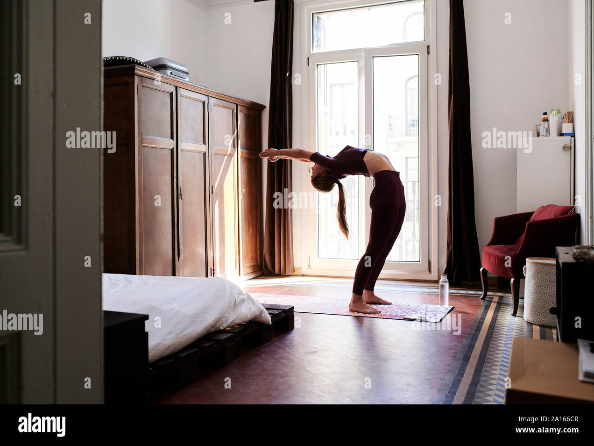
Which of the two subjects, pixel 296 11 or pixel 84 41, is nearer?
pixel 84 41

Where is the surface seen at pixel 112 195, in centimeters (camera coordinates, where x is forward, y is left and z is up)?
(425, 159, 24)

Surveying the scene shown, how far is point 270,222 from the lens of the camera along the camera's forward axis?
6.09m

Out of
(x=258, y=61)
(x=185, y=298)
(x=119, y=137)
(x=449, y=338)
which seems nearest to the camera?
(x=185, y=298)

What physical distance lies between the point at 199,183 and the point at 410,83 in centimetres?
266

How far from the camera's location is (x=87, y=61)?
1.12 meters

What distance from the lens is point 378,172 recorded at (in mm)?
4022

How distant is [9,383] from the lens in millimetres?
967

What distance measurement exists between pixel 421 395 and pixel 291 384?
24.9 inches

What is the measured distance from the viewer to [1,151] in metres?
0.97

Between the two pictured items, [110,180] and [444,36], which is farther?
[444,36]

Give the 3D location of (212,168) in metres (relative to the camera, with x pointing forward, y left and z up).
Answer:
(5.27, 0.91, 0.58)

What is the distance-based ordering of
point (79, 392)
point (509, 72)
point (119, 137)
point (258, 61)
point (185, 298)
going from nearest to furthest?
point (79, 392) → point (185, 298) → point (119, 137) → point (509, 72) → point (258, 61)

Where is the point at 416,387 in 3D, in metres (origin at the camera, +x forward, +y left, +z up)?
(2.42, -0.59, -0.81)

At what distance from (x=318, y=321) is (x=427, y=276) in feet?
7.37

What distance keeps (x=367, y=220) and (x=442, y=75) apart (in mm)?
1838

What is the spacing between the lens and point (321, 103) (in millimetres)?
6062

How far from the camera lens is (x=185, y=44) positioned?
20.2ft

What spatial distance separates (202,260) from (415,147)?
271 centimetres

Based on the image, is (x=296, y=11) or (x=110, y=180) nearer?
(x=110, y=180)

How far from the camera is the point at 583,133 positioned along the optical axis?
3876 millimetres

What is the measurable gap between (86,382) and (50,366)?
115 mm

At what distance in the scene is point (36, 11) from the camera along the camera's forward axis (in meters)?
1.00
